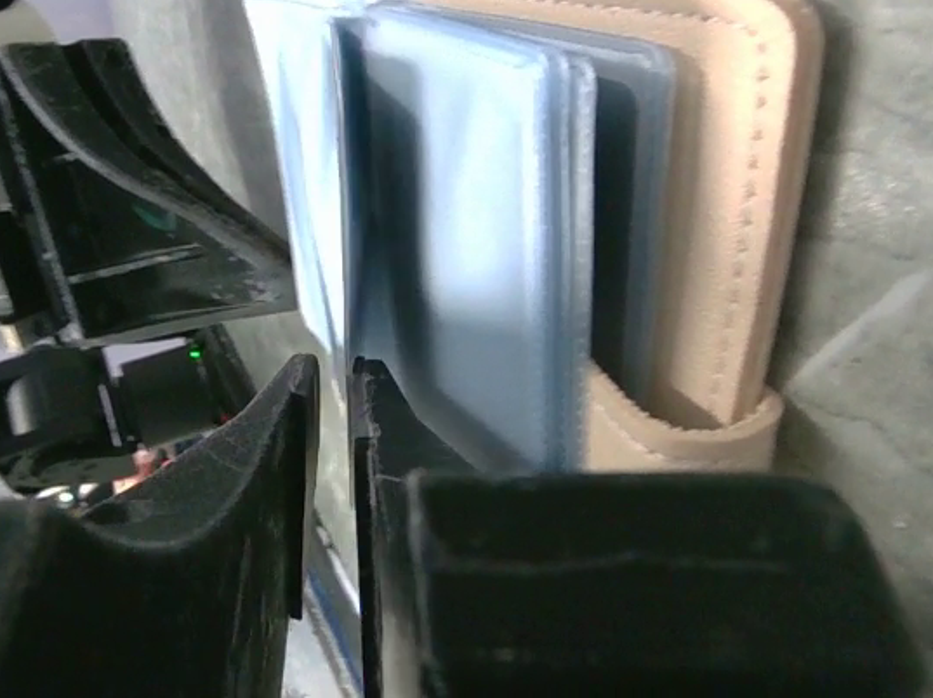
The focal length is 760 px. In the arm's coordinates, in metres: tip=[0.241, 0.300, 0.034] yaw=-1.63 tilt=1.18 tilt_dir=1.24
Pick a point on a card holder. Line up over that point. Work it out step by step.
Card holder: pixel (744, 33)
Going straight down, the gripper lands at: (456, 338)
Gap right in the image: about 0.055 m
Gap up in the image: about 0.080 m
Image right, in the arm's axes = (cos(yaw), sin(yaw)) = (cos(-1.63), sin(-1.63)) = (-0.059, -0.998)
Image up, in the arm's axes = (-sin(yaw), cos(yaw)) = (0.998, -0.059)
Move = gap right * image right + gap up * image up = 0.055 * (-0.059, -0.998) + 0.080 * (0.998, -0.059) = (0.077, -0.060) m
Target = tip + move = (0.241, 0.300) + (0.077, -0.060) = (0.318, 0.240) m
Length of the move = sqrt(0.077^2 + (-0.060)^2) = 0.098 m
Lined up already (within 0.02 m)? 0.098 >= 0.02, so no
